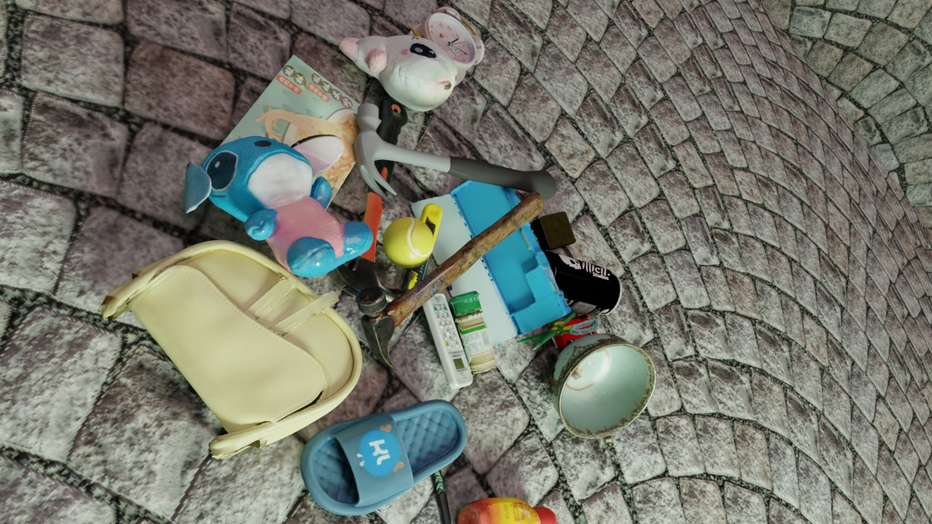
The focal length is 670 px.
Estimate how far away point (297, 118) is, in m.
0.828
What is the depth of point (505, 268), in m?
0.908
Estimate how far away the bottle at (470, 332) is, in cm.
91.6
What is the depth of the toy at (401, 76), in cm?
99.6
